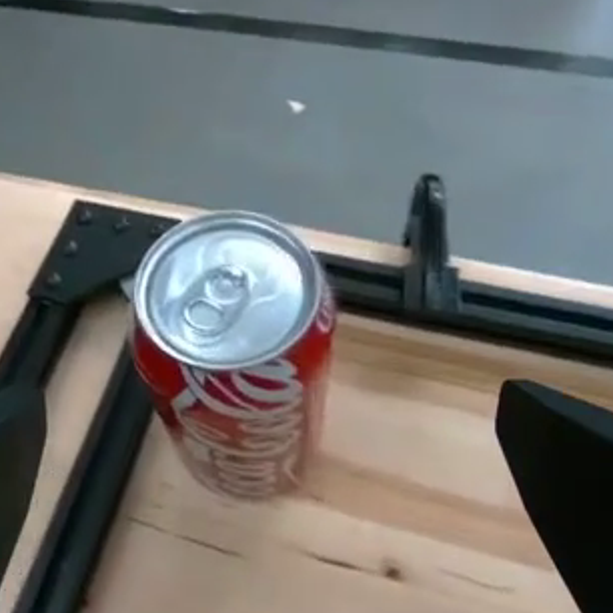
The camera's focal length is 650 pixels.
How wide is the can from the gripper's point of view?
[1] 0.059 m [2] 0.196 m [3] 0.032 m [4] 0.107 m
Answer: [1] 0.059 m
From the camera, how far is the black frame rail at (417,295)?
[1] 0.143 m [2] 0.301 m
Answer: [2] 0.301 m
